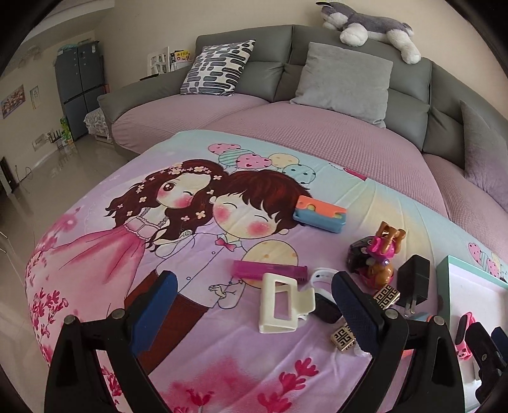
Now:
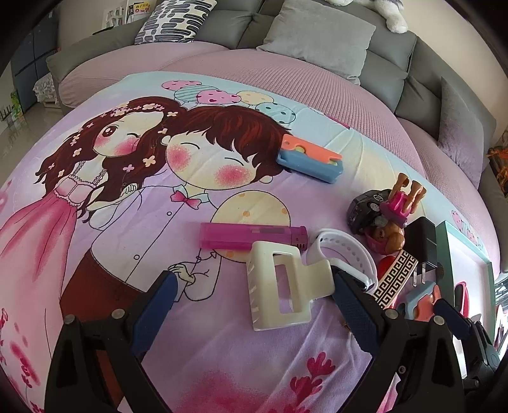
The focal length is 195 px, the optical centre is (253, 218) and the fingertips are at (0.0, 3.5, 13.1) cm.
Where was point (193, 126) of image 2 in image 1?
[232, 189]
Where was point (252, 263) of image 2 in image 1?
[262, 287]
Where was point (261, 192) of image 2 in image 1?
[279, 241]
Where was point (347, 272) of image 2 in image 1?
[328, 297]
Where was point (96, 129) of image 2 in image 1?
[157, 183]
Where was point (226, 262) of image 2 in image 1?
[248, 287]
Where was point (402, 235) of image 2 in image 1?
[388, 272]
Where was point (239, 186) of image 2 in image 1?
[263, 236]
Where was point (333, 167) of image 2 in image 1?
[337, 220]
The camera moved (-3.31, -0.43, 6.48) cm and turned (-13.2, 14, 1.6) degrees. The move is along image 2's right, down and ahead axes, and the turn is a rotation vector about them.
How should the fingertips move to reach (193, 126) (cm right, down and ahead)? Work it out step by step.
Same point in image 1: (232, 189)
Lens distortion: too large to triangulate
Depth by eye ≈ 18.9 cm
Right of the camera ≈ -6.5 cm
Down from the camera ≈ -10.0 cm
Offset = (right, down, depth) - fingertips = (-6.5, -10.0, 18.9) - (0.0, 3.5, 13.1) = (-6.5, -13.5, 5.8) cm
Between the fingers? no
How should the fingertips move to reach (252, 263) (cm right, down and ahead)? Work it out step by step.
Same point in image 1: (262, 287)
Lens distortion: small
Without the rotation = (262, 287) rotated by (13.2, -14, -1.6) degrees = (216, 240)
Shift in x = 216 - 252 = -36 px
Pixels from centre = 216 - 253 = -37 px
Depth = (focal length × move right - pixels from centre × move ahead) / shift = (195 × (-3.31) - (-37) × 6.48) / (-36) = (-645.45 - (-239.76)) / (-36) = -405.69 / (-36) = 11.3 cm
Right of the camera = (x - centre x) × depth / focal length = (252 - 253) × 11.3 / 195 = -0.1 cm
Down from the camera = (y - centre y) × depth / focal length = (263 - 218) × 11.3 / 195 = 2.6 cm
Offset = (right, down, depth) - fingertips = (-0.1, 2.6, 11.3) - (0.0, 3.5, 13.1) = (-0.1, -0.9, -1.8) cm
Between the fingers? maybe
